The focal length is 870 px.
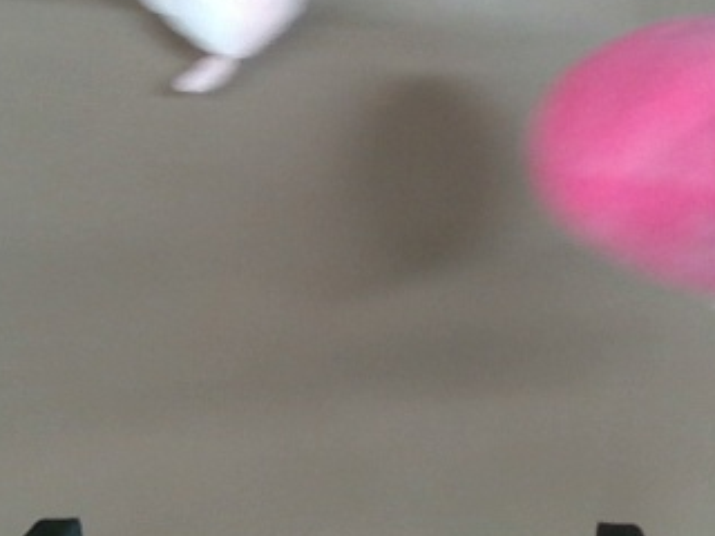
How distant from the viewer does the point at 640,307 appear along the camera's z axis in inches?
29.05

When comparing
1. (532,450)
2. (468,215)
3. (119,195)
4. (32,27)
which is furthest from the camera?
(532,450)

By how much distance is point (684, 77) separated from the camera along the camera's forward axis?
1.422ft

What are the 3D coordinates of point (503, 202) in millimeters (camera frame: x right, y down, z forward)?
(115, -52, 675)

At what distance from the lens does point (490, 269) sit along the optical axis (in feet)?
2.23

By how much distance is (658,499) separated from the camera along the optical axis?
784 millimetres

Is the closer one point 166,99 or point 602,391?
point 166,99

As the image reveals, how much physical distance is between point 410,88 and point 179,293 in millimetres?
221

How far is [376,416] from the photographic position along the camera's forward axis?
67.0 centimetres

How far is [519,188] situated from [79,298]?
0.34 meters

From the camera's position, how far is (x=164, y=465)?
24.42 inches

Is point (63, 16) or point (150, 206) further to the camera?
point (150, 206)

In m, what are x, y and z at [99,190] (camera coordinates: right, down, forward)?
(-0.168, -0.051, 0.572)

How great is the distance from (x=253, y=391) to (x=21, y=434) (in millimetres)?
157

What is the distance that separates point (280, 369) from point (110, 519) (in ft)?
0.51

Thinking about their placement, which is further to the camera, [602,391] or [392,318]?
[602,391]

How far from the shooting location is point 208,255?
60.4 cm

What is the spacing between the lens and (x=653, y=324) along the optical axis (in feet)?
2.45

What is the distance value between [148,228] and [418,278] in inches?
8.03

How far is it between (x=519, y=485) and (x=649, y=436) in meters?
0.13

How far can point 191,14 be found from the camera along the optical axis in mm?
527

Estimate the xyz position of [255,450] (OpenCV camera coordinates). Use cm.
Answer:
(-7.4, 13.3, 64.1)

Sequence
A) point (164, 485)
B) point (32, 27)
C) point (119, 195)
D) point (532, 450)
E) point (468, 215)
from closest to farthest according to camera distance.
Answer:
1. point (32, 27)
2. point (119, 195)
3. point (164, 485)
4. point (468, 215)
5. point (532, 450)
